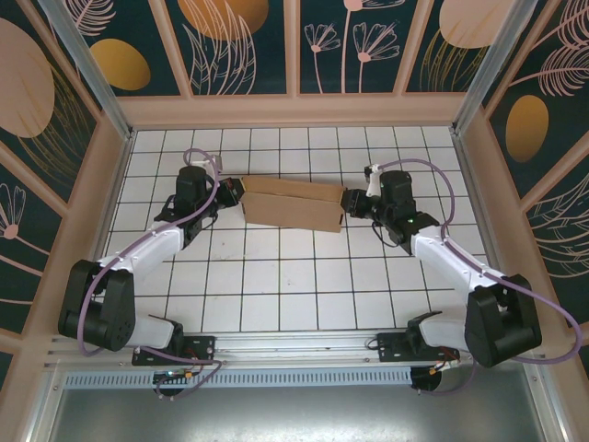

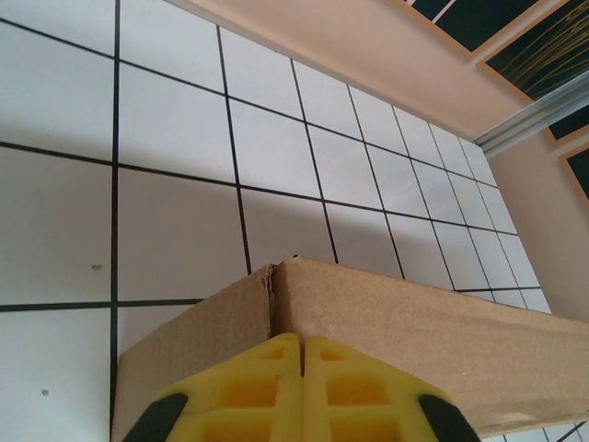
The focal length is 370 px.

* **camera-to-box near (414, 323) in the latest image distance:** 12.8 cm.
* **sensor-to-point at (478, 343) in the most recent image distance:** 14.9 cm.
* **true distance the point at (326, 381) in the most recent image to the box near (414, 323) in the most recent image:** 6.9 cm.
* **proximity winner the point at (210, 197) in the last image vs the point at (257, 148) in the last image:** The point at (210, 197) in the last image.
